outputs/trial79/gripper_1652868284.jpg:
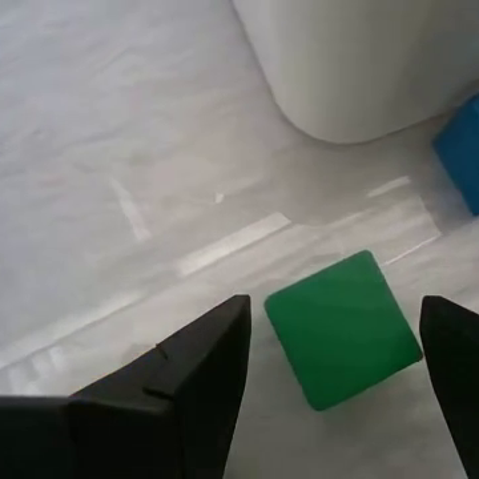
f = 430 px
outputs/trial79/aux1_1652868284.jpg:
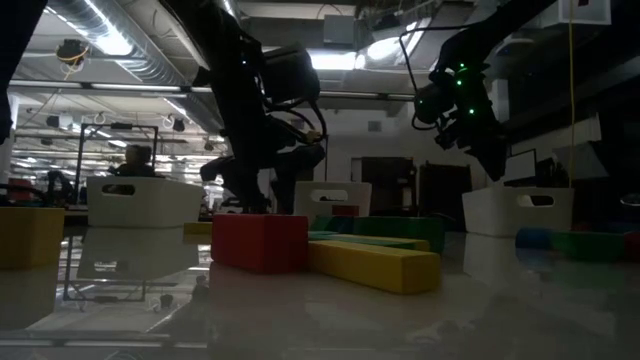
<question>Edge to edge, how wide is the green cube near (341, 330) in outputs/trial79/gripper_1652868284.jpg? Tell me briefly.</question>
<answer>The green cube near (341, 330) in outputs/trial79/gripper_1652868284.jpg: about 3.0 centimeters.</answer>
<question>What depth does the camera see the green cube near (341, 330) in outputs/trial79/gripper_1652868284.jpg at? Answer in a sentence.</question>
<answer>Its depth is about 10.5 centimeters.</answer>
